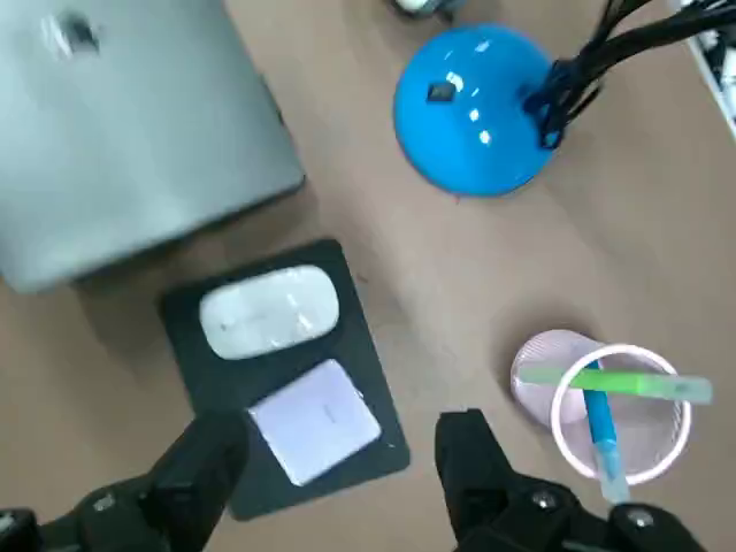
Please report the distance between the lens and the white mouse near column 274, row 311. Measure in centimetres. Depth: 34.9 centimetres.
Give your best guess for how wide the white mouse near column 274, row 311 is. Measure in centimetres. The white mouse near column 274, row 311: about 6.0 centimetres.
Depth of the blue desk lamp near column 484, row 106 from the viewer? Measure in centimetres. 35.5 centimetres from the camera.
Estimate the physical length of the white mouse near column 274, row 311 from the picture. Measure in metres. 0.109 metres.
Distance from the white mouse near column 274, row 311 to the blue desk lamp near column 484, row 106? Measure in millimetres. Somewhere around 233 millimetres.
